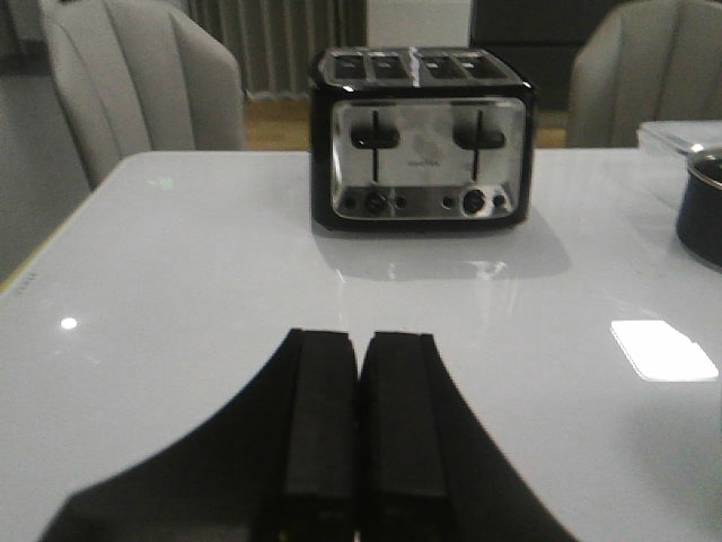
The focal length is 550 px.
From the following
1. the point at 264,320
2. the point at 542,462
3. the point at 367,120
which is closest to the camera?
the point at 542,462

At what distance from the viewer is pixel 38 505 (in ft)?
1.15

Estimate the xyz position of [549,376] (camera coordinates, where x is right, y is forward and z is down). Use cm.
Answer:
(15.4, 45.6, 10.7)

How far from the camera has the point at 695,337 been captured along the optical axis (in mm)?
504

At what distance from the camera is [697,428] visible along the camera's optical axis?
410 mm

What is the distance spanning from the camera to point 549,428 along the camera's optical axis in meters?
0.41

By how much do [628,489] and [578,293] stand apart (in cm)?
23.6

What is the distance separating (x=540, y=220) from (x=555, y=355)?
0.27 m

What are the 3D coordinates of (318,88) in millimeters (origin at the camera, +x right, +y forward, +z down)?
(-47, 604, -171)

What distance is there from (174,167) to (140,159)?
0.234ft

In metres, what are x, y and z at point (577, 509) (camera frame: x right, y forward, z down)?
(0.135, 0.351, 0.166)

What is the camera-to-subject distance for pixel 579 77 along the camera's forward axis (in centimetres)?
161.6

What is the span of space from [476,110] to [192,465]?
1.905 feet

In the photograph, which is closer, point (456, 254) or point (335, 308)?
point (335, 308)

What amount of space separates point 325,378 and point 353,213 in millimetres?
554

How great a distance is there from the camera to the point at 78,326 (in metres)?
0.51

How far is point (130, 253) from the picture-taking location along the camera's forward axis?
2.074ft

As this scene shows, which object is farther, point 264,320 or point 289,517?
point 264,320

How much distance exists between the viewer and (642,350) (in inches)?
19.15

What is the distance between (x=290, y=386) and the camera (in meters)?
0.09

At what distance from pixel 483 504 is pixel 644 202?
79.0 centimetres

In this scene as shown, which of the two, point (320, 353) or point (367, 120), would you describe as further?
point (367, 120)

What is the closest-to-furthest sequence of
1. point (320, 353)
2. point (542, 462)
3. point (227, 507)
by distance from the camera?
1. point (227, 507)
2. point (320, 353)
3. point (542, 462)
